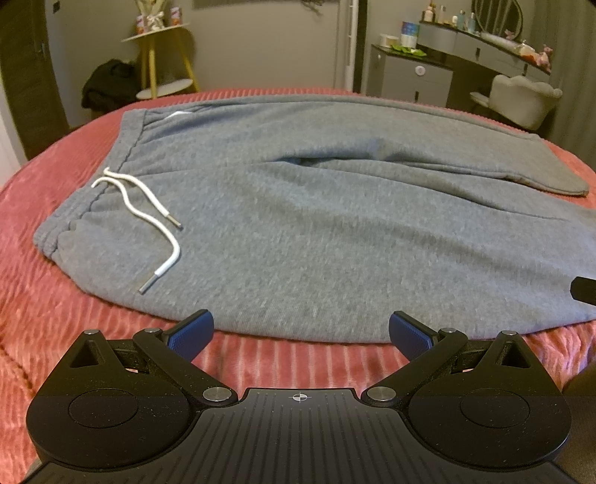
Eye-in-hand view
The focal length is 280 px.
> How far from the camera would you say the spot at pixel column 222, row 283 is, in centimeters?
Approx. 22.2 cm.
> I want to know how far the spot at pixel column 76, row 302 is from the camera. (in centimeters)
Approx. 19.7 cm.
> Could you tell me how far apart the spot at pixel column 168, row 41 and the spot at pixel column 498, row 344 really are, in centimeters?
Approx. 214.5 cm.
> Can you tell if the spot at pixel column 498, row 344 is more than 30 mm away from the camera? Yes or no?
Yes.
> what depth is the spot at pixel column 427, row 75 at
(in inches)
Approx. 45.9 in.
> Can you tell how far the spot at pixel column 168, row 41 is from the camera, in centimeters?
Approx. 135.5 cm.
